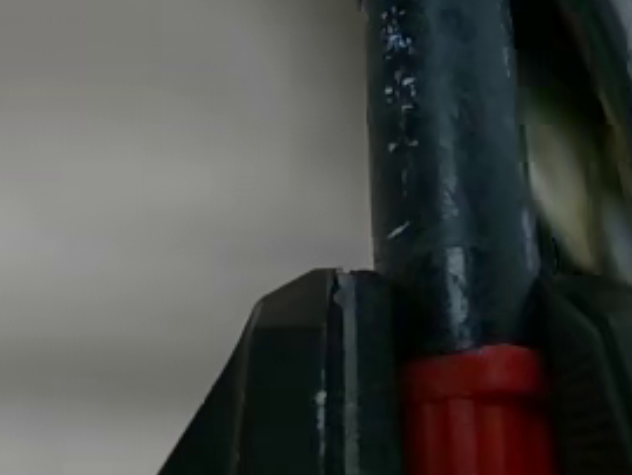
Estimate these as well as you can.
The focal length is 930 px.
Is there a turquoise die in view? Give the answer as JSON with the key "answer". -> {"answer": "no"}
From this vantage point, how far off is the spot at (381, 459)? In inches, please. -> 2.6
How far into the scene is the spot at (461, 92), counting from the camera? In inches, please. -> 3.9
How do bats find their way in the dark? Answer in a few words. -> Mostly by echolocation
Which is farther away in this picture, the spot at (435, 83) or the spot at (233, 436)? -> spot at (435, 83)
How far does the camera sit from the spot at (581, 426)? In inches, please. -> 2.9
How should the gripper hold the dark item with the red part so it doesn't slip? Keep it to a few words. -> Grip firmly on both sides
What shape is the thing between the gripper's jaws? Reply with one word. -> Cylinder
